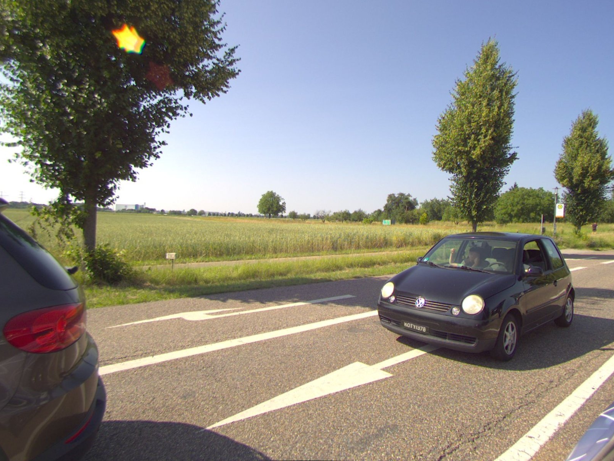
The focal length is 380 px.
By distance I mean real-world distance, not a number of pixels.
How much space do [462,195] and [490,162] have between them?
2.14 m

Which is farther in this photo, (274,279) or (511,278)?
(274,279)

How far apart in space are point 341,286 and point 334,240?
12362 millimetres

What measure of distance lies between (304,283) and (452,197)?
1478 cm

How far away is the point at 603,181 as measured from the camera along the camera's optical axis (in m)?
32.4

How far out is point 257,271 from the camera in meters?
12.1

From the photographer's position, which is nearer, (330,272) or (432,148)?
(330,272)

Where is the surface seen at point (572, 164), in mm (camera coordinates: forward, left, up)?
(33597, -23416, 5599)

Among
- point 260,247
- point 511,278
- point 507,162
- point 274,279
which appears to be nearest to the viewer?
point 511,278

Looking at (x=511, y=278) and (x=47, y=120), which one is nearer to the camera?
(x=511, y=278)

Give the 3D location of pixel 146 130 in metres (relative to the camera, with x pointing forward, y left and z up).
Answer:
(8.93, 3.78, 2.25)

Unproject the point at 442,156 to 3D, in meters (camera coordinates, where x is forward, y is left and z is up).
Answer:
(21.54, -7.68, 4.01)

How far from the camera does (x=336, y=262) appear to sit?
46.9ft

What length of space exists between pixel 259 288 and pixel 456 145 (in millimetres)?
15147

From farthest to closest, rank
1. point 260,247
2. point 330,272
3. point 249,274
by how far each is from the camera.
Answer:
1. point 260,247
2. point 330,272
3. point 249,274

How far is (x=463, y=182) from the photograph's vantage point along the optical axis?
68.3 ft

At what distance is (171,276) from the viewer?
9.93 metres

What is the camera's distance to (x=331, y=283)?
9.87 metres

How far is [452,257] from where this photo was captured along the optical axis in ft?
20.3

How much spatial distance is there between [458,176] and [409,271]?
17.2m

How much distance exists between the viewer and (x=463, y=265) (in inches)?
200

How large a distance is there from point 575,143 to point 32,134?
1553 inches

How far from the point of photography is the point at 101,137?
28.6ft
